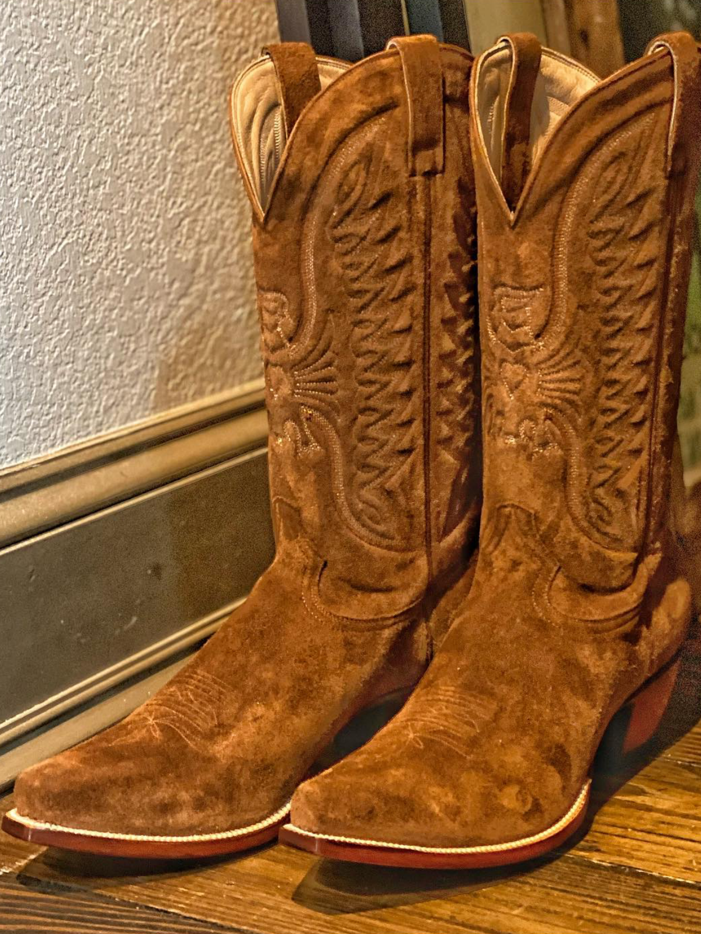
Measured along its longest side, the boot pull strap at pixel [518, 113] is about 8.5 cm.
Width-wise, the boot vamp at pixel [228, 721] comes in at 8.4 cm.
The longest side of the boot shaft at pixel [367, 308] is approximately 27.2 cm.
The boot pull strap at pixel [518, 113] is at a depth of 77.7 cm.
